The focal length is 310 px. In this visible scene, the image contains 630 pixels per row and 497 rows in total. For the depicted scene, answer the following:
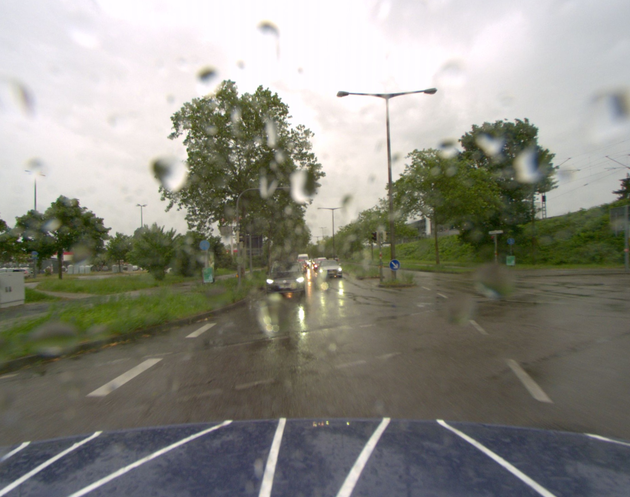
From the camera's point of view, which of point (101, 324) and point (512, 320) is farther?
point (512, 320)

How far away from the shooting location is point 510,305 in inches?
429

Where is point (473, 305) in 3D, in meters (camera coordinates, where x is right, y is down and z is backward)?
(5.21, 1.95, -10.85)

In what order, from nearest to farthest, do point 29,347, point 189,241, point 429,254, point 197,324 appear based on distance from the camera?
point 29,347, point 197,324, point 189,241, point 429,254

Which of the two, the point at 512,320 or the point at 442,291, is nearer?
the point at 512,320

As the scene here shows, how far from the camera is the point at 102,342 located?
5808 millimetres

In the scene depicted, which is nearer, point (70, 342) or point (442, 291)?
point (70, 342)

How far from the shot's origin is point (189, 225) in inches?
800

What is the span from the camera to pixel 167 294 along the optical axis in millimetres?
10991

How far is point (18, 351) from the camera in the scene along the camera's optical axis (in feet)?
16.4

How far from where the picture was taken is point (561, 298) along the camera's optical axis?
12142 mm

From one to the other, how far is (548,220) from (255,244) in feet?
132

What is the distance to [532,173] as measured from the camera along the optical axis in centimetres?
3710

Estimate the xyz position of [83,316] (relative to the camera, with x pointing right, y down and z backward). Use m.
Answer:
(-6.10, 1.77, -7.37)

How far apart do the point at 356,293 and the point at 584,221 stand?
34887 mm

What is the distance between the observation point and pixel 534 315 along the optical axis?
892cm

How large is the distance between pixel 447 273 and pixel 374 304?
20376 mm

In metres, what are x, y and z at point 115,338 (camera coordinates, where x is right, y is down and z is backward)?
(-4.25, 1.90, -5.99)

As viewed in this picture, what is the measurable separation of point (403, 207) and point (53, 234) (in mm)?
32638

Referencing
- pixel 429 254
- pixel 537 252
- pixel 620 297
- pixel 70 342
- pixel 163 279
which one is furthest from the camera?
pixel 429 254

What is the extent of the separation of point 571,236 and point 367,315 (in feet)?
116

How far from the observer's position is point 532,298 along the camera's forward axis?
12411 mm

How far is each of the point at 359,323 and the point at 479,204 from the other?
27912 millimetres
